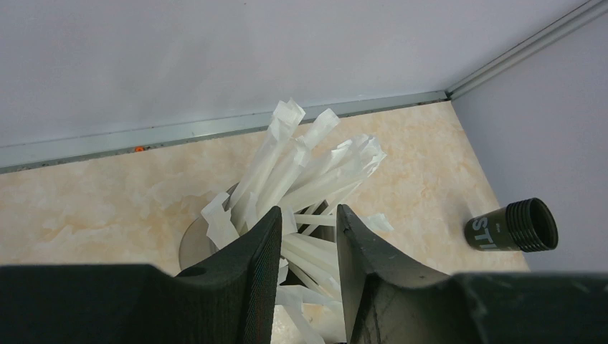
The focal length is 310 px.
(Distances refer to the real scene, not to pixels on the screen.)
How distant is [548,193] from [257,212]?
0.744 m

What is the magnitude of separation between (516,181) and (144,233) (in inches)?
30.88

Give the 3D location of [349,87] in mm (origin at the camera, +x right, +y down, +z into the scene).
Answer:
(68, -144, 525)

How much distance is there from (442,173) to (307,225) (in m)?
0.488

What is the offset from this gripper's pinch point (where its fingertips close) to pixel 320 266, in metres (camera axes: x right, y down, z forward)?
(0.008, 0.041, 0.051)

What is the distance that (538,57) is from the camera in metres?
0.648

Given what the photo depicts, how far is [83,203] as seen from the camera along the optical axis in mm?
313

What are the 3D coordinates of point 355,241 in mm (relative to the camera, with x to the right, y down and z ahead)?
(14, 22, 96)

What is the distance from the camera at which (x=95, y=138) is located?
348 millimetres

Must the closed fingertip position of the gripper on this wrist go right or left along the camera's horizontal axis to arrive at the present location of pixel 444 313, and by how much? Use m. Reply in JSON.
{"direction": "right", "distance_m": 0.017}

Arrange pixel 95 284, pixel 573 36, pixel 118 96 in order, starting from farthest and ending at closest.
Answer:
pixel 573 36, pixel 118 96, pixel 95 284

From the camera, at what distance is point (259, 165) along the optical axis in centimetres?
20.0

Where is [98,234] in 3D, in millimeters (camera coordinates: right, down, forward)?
(-214, 64, 311)

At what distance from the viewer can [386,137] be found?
588mm

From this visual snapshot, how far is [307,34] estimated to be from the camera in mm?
334

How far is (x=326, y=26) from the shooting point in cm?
33.3

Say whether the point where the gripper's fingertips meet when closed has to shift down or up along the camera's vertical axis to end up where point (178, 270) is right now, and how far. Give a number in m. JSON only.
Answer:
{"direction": "down", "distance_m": 0.089}

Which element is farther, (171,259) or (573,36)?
(573,36)

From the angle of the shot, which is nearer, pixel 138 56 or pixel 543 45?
pixel 138 56

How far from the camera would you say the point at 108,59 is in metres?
0.257

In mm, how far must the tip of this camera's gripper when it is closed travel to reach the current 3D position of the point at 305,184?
83

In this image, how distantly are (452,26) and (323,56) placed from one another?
0.688 ft

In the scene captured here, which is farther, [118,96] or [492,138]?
[492,138]

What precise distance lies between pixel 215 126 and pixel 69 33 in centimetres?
21.6

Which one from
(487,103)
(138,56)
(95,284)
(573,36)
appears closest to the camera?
(95,284)

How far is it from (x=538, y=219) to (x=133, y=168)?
64.9 cm

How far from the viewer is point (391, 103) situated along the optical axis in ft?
2.113
